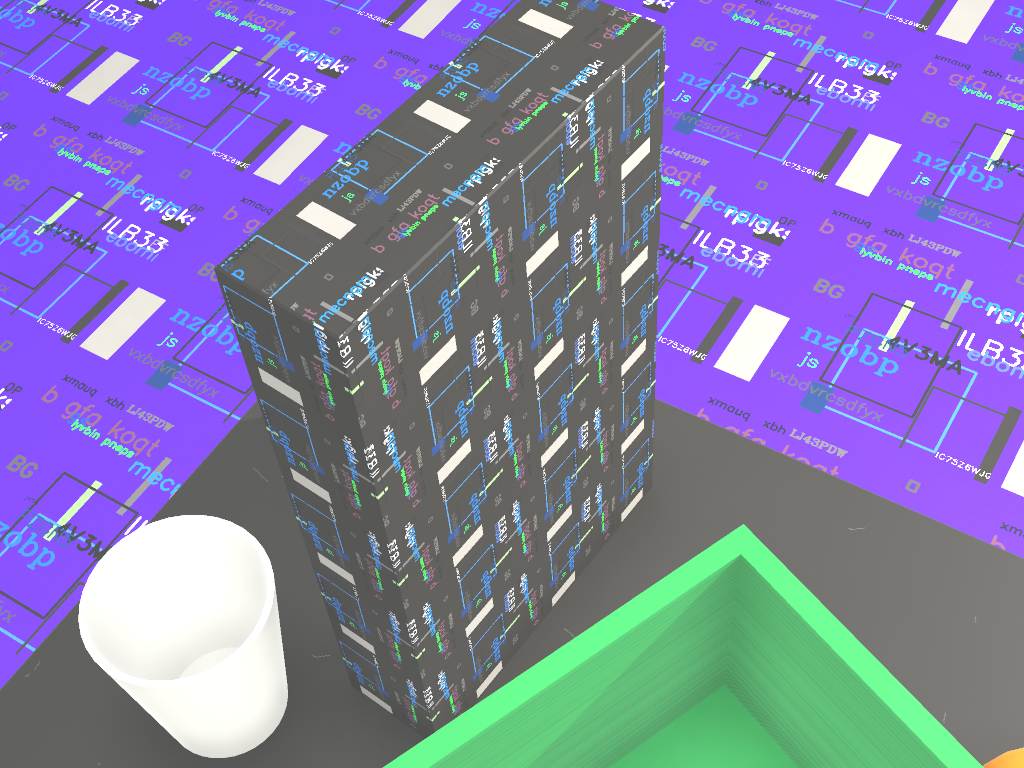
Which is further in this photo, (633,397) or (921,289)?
(921,289)

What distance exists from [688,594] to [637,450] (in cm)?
13.6

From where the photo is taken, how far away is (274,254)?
44.9cm

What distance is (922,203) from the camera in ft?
6.819

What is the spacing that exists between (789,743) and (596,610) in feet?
0.378

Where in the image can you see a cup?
(187, 627)

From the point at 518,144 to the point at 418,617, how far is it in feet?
0.661

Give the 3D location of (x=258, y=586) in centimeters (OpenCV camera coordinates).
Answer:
(-11.4, 9.1, 63.8)

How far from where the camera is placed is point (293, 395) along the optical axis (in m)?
0.478

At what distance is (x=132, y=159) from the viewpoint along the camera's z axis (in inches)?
88.28

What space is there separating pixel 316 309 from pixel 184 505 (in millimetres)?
347

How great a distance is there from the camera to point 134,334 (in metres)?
2.014

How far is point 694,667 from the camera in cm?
62.5

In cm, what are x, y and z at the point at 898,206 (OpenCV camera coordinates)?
(56.6, -26.0, 207.8)

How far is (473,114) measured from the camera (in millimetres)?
484

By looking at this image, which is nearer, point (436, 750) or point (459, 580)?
point (436, 750)

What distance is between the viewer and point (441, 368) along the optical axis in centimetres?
48.7

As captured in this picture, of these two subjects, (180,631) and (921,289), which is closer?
(180,631)
